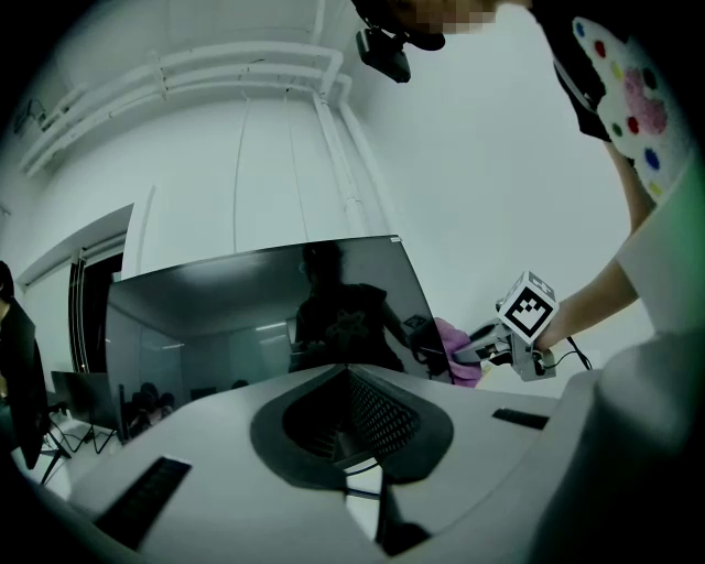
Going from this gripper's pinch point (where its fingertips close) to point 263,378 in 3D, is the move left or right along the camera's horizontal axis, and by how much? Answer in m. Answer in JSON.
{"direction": "left", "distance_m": 0.129}

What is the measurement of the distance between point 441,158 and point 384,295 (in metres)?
0.915

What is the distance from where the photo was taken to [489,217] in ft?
1.866

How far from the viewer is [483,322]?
633 mm

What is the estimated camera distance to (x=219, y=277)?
0.220 metres

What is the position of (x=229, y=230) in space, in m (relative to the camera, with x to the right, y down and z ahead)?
(-0.503, -0.215, 0.590)

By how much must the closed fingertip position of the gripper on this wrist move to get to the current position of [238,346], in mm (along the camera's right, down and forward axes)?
(-167, 38, 93)

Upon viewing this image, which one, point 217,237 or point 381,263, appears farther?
point 217,237

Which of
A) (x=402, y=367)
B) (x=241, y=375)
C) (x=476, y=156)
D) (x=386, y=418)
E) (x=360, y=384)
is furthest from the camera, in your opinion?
(x=476, y=156)

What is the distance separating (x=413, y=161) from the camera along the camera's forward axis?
0.856 meters

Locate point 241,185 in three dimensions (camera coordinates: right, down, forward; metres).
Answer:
(-0.510, -0.454, 0.636)

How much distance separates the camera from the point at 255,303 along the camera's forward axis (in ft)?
0.747

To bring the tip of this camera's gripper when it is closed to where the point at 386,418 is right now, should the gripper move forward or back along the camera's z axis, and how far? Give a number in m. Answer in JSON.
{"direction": "back", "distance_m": 0.038}

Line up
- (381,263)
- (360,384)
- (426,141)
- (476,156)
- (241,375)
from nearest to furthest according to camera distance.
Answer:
1. (360,384)
2. (241,375)
3. (381,263)
4. (476,156)
5. (426,141)

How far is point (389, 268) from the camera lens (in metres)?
0.313

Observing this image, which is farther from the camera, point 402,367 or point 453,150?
point 453,150

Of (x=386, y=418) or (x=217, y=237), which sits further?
(x=217, y=237)

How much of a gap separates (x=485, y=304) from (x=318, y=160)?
1.121 meters

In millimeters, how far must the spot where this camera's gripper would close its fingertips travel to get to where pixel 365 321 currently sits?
155

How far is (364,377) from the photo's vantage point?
9.3 cm

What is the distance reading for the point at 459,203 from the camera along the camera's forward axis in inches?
26.70

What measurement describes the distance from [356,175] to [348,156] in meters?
0.143

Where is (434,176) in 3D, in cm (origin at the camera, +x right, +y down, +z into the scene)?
(45.7, -57.7, 76.6)

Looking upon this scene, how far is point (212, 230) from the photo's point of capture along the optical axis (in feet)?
1.843

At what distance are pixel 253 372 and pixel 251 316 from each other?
0.265 ft

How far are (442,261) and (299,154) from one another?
0.972 meters

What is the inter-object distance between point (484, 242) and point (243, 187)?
111.6 cm
